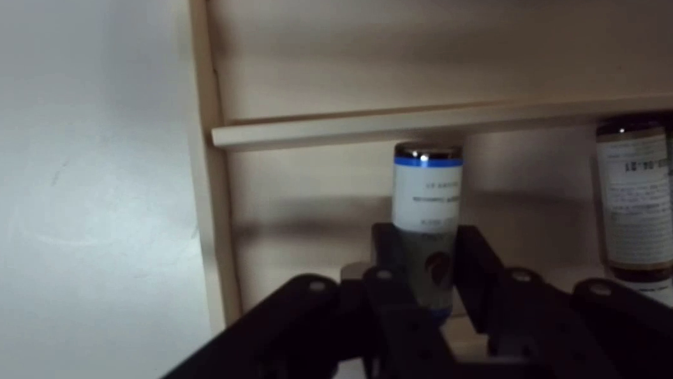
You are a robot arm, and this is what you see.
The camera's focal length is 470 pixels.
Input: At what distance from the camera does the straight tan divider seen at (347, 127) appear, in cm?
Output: 18.6 cm or so.
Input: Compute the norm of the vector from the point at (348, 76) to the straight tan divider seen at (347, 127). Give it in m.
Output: About 0.026 m, straight-line.
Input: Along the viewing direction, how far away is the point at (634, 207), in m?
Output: Somewhere near 0.188 m.
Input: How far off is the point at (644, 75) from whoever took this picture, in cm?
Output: 20.3 cm from the camera.
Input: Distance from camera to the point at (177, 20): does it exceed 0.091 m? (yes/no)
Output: yes
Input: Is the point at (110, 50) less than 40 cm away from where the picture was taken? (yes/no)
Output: yes
